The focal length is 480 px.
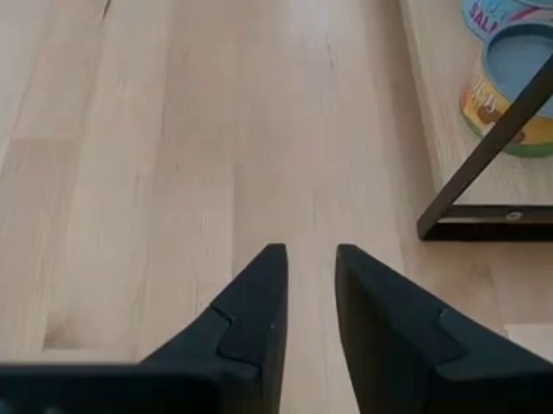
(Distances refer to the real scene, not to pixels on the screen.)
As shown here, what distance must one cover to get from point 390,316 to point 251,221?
0.200 m

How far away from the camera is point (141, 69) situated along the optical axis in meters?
0.327

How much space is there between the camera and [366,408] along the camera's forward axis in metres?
0.092

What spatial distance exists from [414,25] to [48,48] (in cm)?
25.1

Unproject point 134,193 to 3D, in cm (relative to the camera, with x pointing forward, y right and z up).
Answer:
(27.9, -8.3, 0.8)

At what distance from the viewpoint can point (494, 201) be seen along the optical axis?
24.1cm

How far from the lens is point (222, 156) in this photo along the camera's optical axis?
29.4 centimetres

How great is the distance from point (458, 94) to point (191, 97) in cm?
16.6

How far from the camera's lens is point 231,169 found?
0.949 feet

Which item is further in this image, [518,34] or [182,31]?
[182,31]

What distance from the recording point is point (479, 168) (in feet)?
0.648

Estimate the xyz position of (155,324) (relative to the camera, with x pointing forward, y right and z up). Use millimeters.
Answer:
(243, -61, -59)

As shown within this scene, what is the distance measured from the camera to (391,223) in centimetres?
27.5

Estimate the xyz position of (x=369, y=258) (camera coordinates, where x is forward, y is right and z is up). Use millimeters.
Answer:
(98, 19, -10)

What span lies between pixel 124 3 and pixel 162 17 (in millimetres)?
35

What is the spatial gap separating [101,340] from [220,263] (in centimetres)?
7.0

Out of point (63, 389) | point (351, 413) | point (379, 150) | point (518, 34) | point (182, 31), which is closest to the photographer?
point (63, 389)

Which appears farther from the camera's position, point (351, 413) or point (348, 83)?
point (348, 83)

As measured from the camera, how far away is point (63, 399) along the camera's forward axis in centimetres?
3.4

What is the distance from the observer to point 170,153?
0.965 ft

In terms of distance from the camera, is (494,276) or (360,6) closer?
(494,276)

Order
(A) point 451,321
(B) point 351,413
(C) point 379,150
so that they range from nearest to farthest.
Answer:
(A) point 451,321
(B) point 351,413
(C) point 379,150
